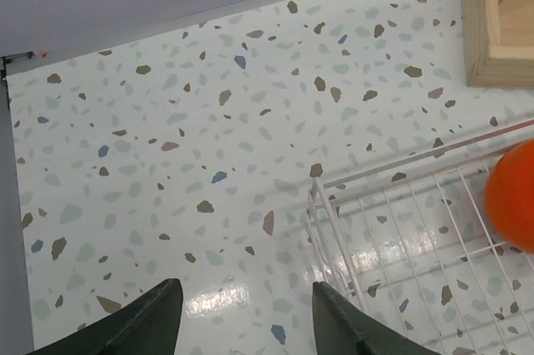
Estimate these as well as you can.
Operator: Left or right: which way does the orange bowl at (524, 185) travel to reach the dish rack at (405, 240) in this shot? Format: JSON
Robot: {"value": "left"}
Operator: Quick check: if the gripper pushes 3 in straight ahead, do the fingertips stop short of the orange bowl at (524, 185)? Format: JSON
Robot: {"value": true}
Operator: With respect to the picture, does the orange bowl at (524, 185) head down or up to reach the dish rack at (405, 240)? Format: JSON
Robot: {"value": "down"}
